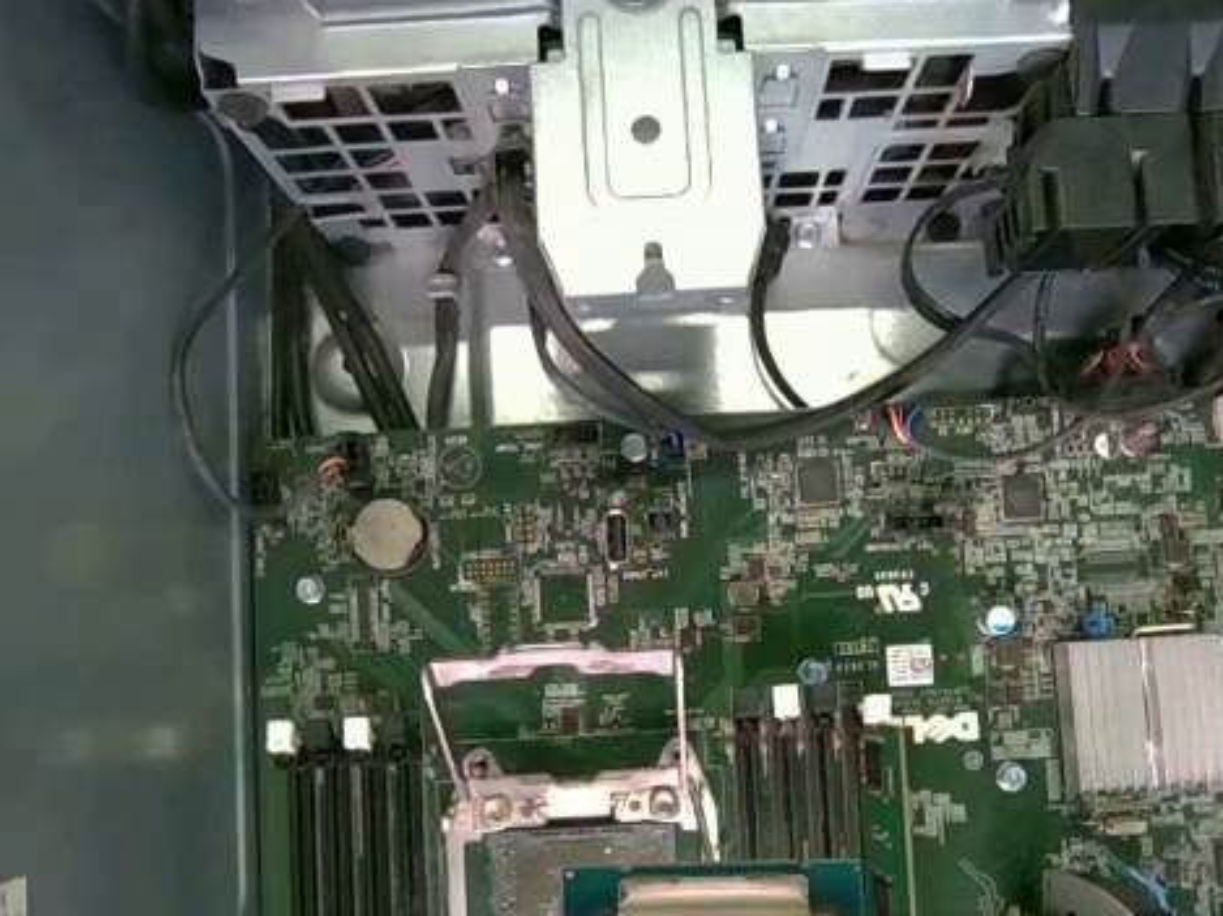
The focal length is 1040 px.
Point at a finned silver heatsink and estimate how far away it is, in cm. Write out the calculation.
Pixel: (1146, 698)
Edge pixels: (1139, 636), (1152, 790)
Apparent size = √((1152 - 1139)² + (790 - 636)²) = 155 px
Actual size ≈ 4.2 cm
Distance from the camera = focal length × actual size / apparent size = 1040 × 4.2 / 155 = 28.2 cm
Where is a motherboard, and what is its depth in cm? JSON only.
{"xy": [1018, 690], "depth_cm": 29.0}
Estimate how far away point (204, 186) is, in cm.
28.1
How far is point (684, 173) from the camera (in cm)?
22.0
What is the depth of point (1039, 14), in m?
0.225
